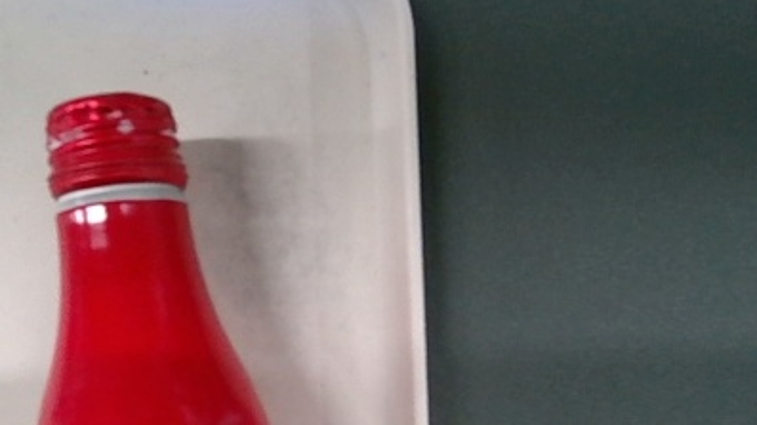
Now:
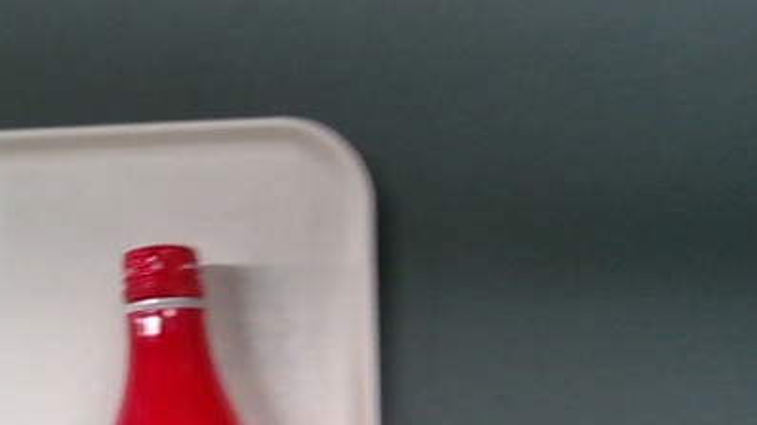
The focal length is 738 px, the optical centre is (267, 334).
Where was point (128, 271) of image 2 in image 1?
[58, 140]
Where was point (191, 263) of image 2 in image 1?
[151, 126]
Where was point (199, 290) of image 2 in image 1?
[172, 169]
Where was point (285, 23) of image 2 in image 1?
out of view
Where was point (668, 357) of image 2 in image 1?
out of view
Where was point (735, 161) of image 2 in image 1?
out of view
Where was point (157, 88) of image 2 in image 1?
out of view
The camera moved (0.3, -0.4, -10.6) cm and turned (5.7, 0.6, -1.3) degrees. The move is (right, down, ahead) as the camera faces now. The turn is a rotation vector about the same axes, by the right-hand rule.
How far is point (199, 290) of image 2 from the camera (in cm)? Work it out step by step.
In image 1: (172, 169)
Lens distortion: small
With the camera's turn undone = (172, 169) rotated by (-5.7, -0.6, 1.3) degrees = (169, 242)
Disparity in y = 242 − 290 = -48 px
Pixels from centre = 242 − 334 = -92 px
Depth = (focal length × move down − pixels from centre × move ahead) ÷ disparity = (738 × (-0.4) − (-92) × (-10.6)) ÷ (-48) = (-295.2 − 975.2) ÷ (-48) = -1270.4 ÷ (-48) = 26.5 cm
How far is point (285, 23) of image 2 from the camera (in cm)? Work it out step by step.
In image 1: out of view, so can't triangulate
Estimated depth ≈ 29.8 cm
